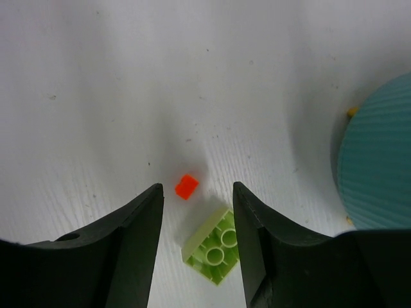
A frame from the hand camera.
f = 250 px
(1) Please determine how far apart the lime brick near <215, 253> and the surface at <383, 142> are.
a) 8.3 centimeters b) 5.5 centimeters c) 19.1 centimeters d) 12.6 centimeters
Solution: d
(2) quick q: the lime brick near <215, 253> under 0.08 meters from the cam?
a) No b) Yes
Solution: a
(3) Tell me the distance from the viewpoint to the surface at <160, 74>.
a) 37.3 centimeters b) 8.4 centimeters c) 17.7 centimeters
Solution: c
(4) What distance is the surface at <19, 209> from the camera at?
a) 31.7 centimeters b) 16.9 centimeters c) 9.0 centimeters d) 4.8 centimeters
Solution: b
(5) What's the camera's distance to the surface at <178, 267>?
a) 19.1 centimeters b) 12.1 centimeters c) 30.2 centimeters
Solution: a
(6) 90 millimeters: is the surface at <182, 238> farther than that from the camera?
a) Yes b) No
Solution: a
